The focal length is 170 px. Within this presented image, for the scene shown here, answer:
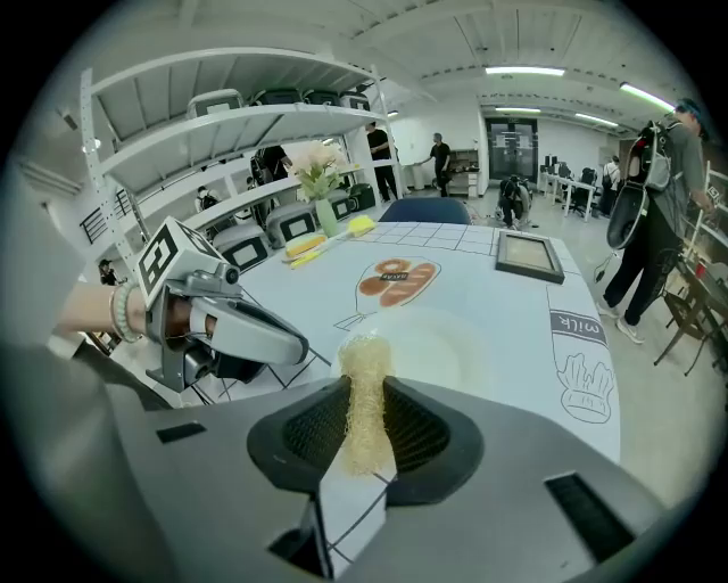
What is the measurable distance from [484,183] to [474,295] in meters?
5.199

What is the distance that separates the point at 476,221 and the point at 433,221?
8.971 ft

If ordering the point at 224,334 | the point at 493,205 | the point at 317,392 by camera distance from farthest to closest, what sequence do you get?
the point at 493,205
the point at 224,334
the point at 317,392

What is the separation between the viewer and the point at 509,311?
17.6 cm

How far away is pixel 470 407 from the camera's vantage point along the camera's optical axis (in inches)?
2.39

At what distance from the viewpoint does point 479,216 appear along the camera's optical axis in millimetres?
2596

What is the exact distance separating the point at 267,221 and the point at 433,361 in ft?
4.092

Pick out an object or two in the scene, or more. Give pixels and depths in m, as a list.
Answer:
- scrubber [364,388]: 0.098 m
- plate [449,347]: 0.161 m

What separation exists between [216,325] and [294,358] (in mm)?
67

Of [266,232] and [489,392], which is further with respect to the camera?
[266,232]

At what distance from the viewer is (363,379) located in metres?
0.100

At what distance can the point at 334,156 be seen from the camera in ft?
1.275

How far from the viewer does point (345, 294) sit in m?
0.281

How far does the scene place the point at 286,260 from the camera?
1.492ft

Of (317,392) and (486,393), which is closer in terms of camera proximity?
(317,392)

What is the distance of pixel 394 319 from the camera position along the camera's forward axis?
205mm

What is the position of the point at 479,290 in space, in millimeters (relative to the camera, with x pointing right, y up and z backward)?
(157, 4, -216)

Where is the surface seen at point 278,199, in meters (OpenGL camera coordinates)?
(-0.595, 0.626, -0.988)
